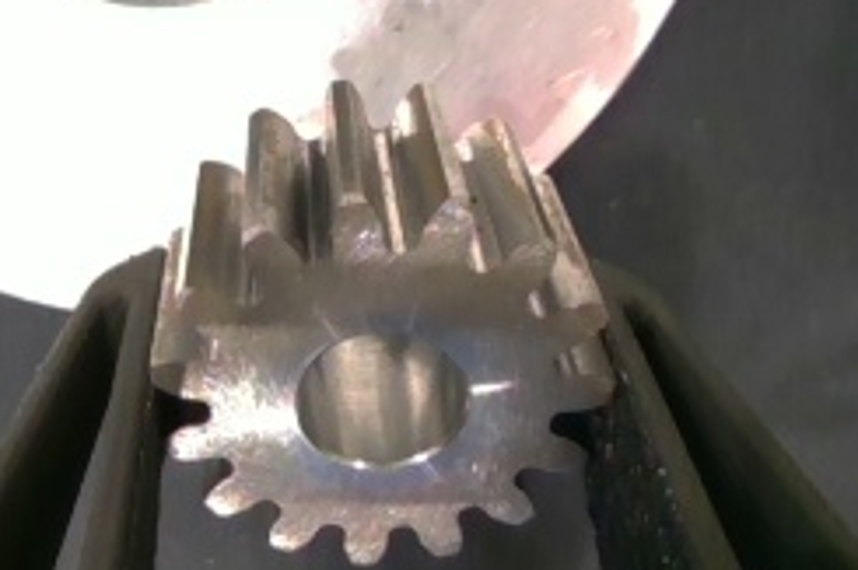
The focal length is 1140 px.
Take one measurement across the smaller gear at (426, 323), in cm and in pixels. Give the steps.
True size ≈ 3.9 cm
Opposite edges: (159, 323), (604, 323)
Size in pixels = 604 - 159 = 445 px
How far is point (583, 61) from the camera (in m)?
0.146
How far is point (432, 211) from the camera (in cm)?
9.5
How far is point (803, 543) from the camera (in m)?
0.086
